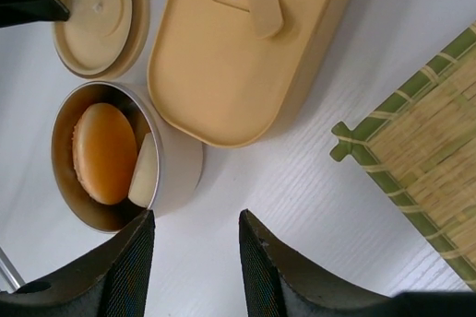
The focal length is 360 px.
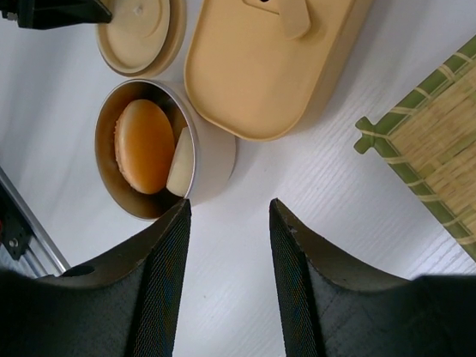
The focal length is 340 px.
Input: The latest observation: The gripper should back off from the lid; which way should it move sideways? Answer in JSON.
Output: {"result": "right"}
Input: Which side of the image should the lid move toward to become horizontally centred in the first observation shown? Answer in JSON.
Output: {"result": "right"}
